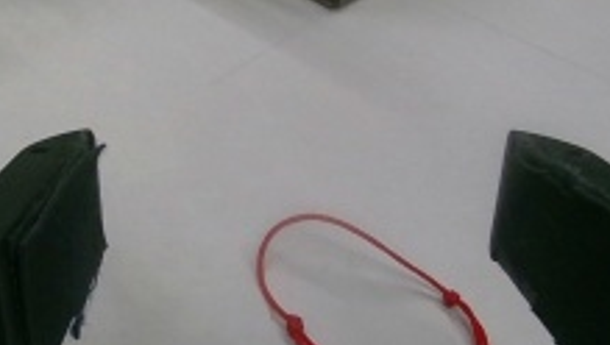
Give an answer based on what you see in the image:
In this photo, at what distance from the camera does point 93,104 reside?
0.639ft

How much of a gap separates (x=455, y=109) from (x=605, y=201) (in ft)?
0.516

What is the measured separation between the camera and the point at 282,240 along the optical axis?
17.3 cm

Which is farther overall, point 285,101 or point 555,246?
point 285,101

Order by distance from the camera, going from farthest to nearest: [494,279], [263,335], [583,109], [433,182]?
[583,109]
[433,182]
[494,279]
[263,335]

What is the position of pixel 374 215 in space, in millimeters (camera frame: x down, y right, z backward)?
(13, 21, -188)

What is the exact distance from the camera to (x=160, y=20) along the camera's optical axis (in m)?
0.238

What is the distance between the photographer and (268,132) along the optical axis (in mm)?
204

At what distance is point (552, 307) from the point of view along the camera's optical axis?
0.093 m

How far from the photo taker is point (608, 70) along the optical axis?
0.282 meters

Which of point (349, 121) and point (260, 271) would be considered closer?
point (260, 271)

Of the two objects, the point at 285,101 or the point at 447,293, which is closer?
the point at 447,293

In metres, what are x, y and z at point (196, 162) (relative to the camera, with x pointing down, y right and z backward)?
(-0.003, -0.034, -0.187)

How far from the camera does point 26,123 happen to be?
7.18 inches

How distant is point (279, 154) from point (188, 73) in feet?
0.163

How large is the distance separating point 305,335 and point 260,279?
0.065ft

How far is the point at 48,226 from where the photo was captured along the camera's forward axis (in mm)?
75

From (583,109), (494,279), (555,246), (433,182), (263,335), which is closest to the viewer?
(555,246)

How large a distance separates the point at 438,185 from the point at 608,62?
138mm

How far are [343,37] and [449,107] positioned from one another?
0.054m

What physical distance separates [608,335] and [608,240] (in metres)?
0.012

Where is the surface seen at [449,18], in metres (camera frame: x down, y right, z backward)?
(-0.072, 0.067, -0.287)

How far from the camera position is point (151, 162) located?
0.599 ft
